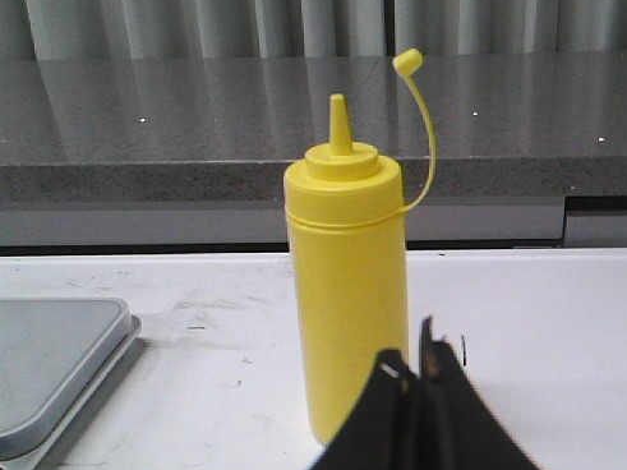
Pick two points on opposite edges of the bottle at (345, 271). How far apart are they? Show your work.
Real size ≈ 17.5 cm
Edge pixels: (323, 442), (362, 143)
Apparent size = √((362 − 323)² + (442 − 143)²) = 302 px
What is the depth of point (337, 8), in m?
1.14
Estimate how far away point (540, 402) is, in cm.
39.9
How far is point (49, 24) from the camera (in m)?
1.13
